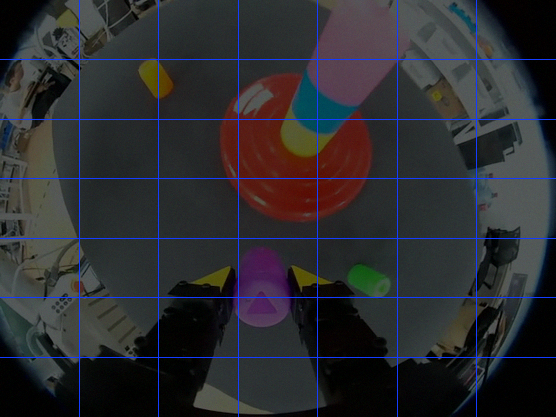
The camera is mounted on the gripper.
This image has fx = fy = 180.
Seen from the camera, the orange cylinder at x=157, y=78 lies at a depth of 157 millimetres.
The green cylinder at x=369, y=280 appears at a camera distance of 158 millimetres.
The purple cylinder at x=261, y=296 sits 78 millimetres from the camera.
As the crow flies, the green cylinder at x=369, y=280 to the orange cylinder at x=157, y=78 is 336 millimetres.
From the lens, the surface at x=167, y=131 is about 190 millimetres away.
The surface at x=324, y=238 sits 197 millimetres from the camera.
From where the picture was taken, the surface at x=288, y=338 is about 188 millimetres away.
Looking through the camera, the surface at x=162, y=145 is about 189 millimetres away.
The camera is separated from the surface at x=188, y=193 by 189 millimetres.
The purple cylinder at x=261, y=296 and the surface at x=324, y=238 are 136 millimetres apart.
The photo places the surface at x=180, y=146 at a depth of 191 millimetres.
